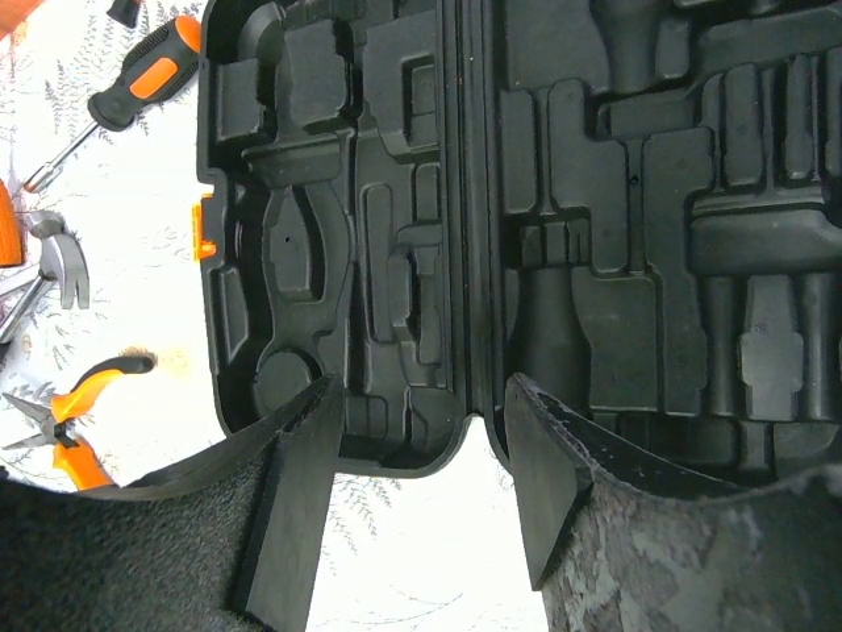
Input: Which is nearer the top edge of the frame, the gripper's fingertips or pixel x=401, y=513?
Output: the gripper's fingertips
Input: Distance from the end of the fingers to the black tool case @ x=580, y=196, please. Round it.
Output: 4in
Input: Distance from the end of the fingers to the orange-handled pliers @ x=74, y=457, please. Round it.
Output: 13in
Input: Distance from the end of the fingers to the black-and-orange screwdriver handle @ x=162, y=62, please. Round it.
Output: 10in
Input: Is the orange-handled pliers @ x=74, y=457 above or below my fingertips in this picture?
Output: below
